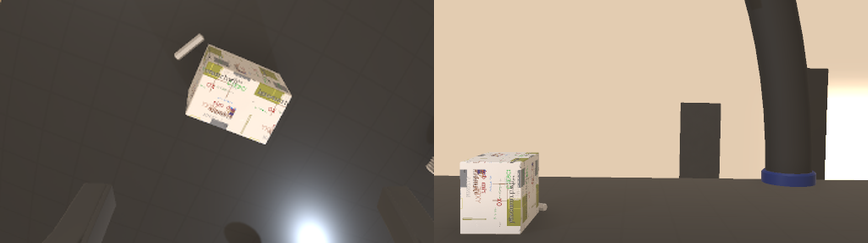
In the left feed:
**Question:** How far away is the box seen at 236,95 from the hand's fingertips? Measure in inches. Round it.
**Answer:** The box seen at 236,95 is 9 inches away.

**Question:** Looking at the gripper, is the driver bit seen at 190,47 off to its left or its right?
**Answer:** From what I can see, left.

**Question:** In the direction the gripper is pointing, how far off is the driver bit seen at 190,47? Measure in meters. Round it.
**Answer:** 0.28 meters more.

